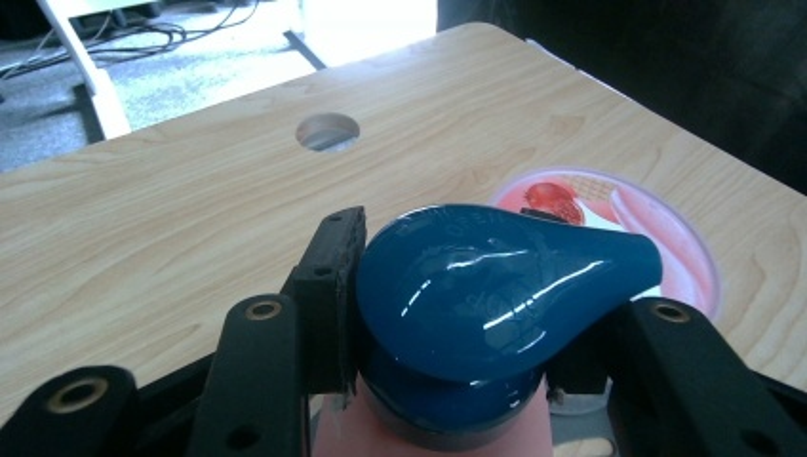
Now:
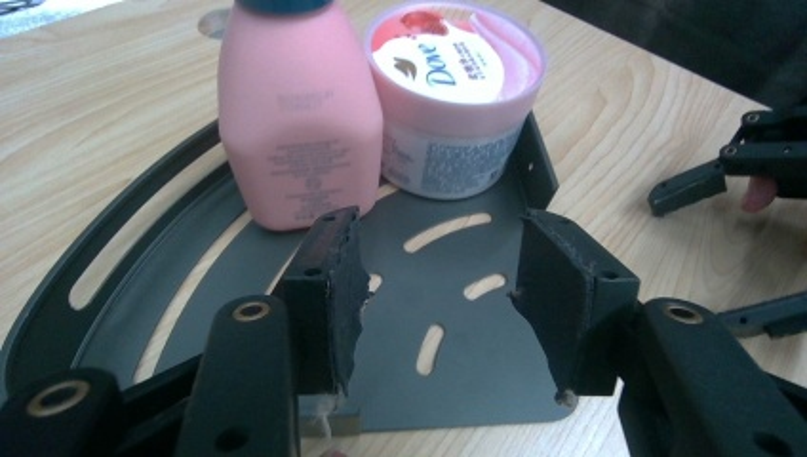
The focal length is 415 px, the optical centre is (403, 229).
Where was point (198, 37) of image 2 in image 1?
[296, 146]
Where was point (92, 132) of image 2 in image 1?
[173, 257]
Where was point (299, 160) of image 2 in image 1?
hidden
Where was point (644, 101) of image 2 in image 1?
out of view
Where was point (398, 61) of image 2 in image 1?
hidden
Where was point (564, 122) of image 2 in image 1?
hidden
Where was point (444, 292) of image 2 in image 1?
out of view
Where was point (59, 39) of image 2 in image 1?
[166, 140]
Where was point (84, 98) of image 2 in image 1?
[174, 213]
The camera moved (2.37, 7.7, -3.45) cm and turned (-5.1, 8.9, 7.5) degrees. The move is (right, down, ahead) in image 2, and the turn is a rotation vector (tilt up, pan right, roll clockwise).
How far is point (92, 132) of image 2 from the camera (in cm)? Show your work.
Same point in image 1: (173, 257)
Lens distortion: small
Without the rotation = (173, 257) rotated by (5.1, -8.9, -7.5) degrees = (86, 258)
Shift in y = 258 - 132 = 126 px
Pixels from centre = 258 - 229 = 29 px
Depth = (focal length * move down - pixels from centre * move ahead) / shift = (415 * 7.7 - 29 * (-3.45)) / 126 = (3195.5 - (-100.05)) / 126 = 3295.55 / 126 = 26.2 cm
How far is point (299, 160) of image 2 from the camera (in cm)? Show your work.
Same point in image 1: hidden, so can't triangulate
Depth: about 17.6 cm
